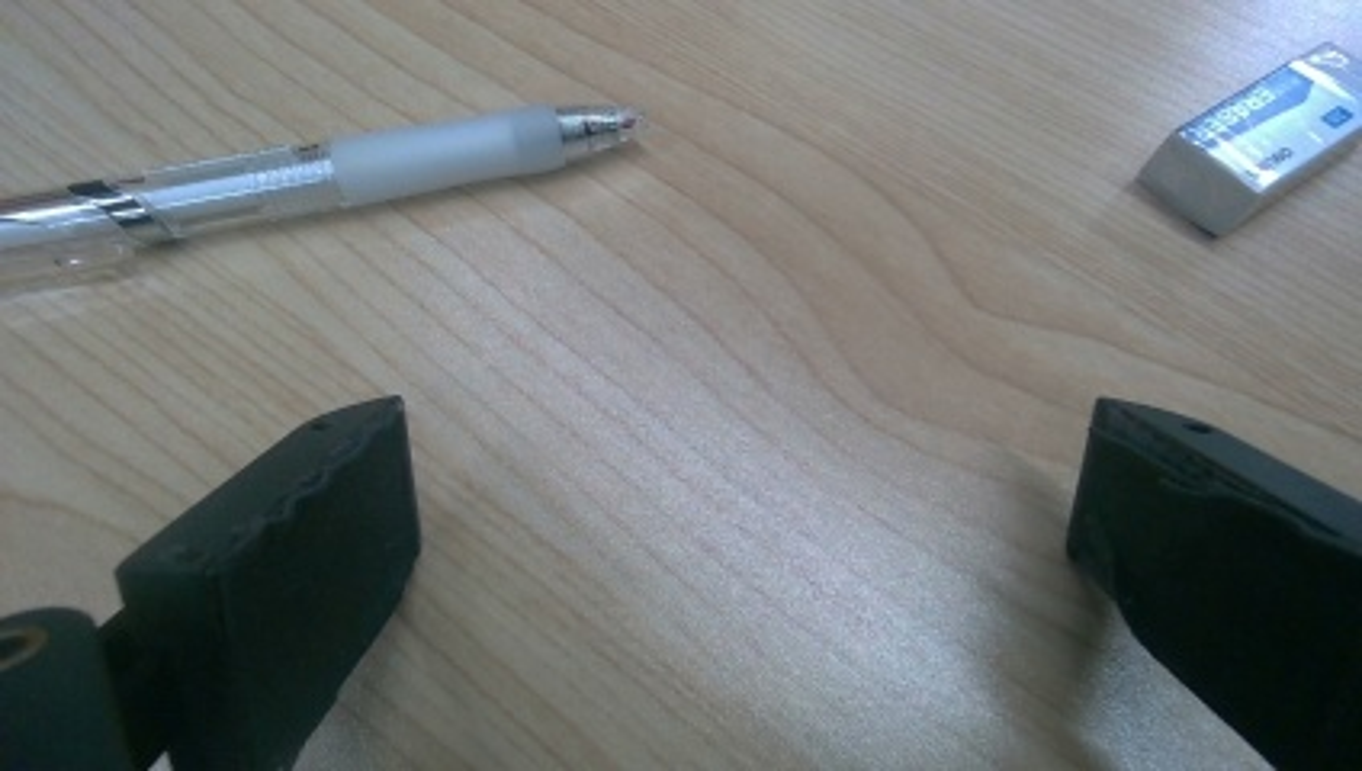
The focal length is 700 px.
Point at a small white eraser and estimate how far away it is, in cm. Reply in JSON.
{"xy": [1251, 149], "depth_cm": 11.6}
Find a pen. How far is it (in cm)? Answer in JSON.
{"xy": [78, 229], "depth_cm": 11.4}
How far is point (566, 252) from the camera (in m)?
0.121
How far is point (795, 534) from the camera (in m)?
0.099
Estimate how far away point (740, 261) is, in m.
0.120
